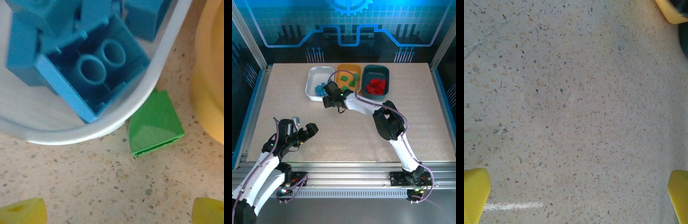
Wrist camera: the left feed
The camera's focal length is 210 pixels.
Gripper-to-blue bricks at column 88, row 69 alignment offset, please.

Move the gripper 1.4 cm to the left and 5.4 cm up.

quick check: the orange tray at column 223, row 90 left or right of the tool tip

I'd say right.

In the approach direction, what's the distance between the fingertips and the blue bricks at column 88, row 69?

3.4 cm in the pointing direction.

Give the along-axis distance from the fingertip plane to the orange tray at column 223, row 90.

Still 1.4 cm.

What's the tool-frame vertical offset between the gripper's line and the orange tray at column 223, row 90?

Go 4.9 cm up.

